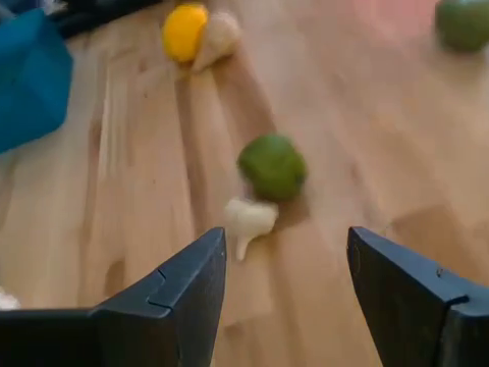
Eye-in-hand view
The green lime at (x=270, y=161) is the goal: which vertical direction on screen gets the yellow lemon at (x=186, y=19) there?
Answer:
down
Does the green lime measure more than 0.02 meters in width? True or false?
Answer:
True
Which horizontal direction in the frame leads the green lime to the yellow lemon?
Answer:
left
Relative to the yellow lemon, is the green lime farther from or closer to the camera?
Answer:
closer
